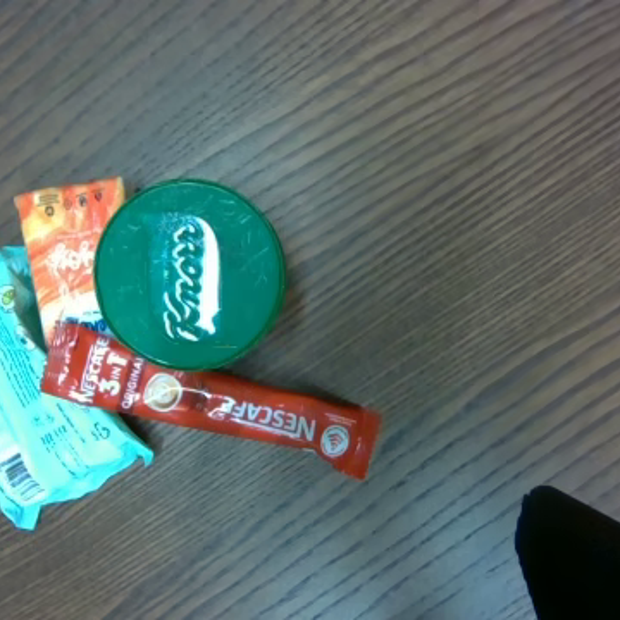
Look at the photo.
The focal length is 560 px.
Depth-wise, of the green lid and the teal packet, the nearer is the green lid.
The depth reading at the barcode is 26.4 cm.
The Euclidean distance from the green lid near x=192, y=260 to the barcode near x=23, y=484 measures 15.3 cm.
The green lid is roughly 6.6 cm across.
